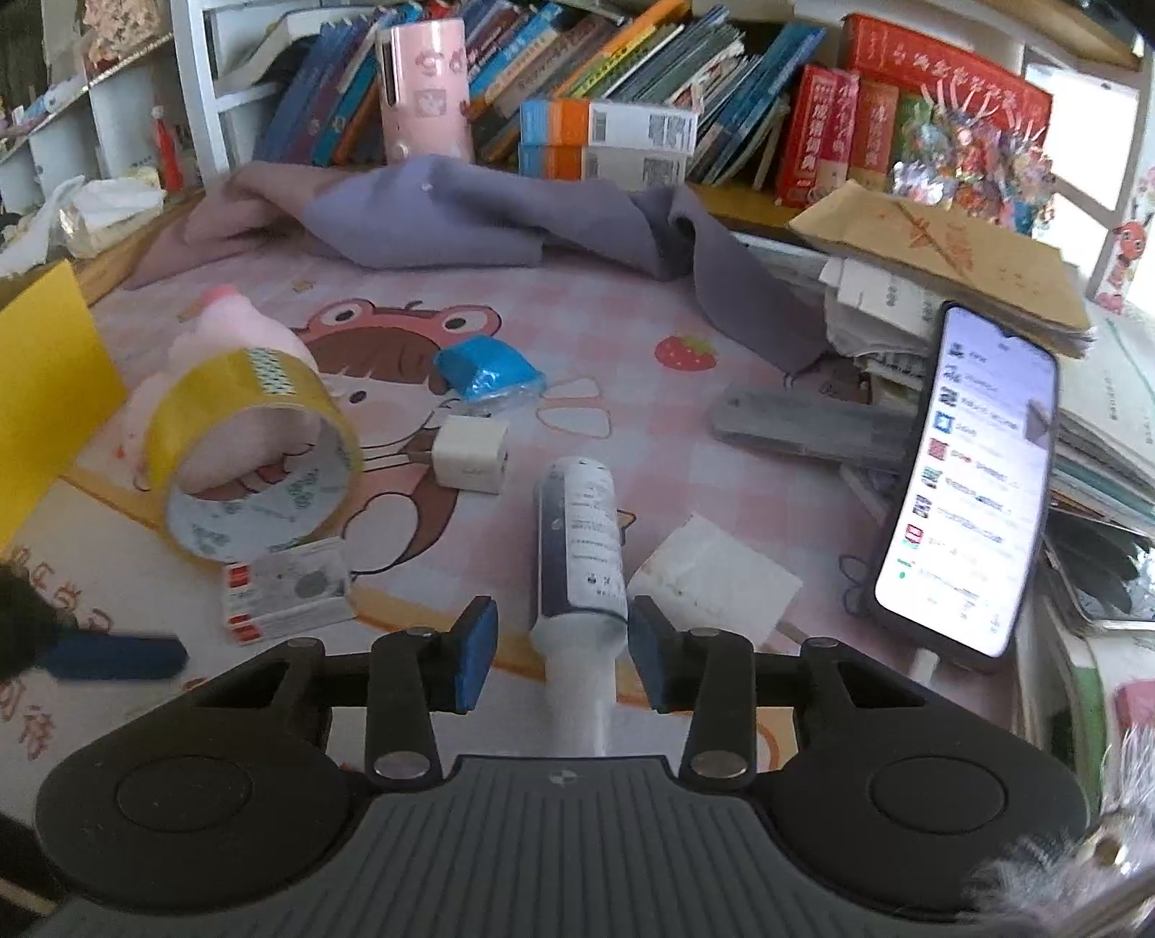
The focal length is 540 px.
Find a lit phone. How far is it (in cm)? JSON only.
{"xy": [968, 477], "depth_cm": 17.8}
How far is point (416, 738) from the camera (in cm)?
6.2
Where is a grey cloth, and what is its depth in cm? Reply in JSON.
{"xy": [463, 210], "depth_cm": 37.4}
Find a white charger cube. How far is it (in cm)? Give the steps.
Position in the image: (470, 455)
Edge pixels: (431, 451), (506, 456)
Apparent size = sqrt((506 - 431)^2 + (456 - 451)^2) = 75 px
Physical size ≈ 3.2 cm
Depth = focal length * physical size / apparent size = 540 * 3.2 / 75 = 23.0 cm
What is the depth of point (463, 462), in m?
0.22
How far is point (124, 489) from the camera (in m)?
0.24
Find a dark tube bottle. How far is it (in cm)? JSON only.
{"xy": [578, 538], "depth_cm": 18.3}
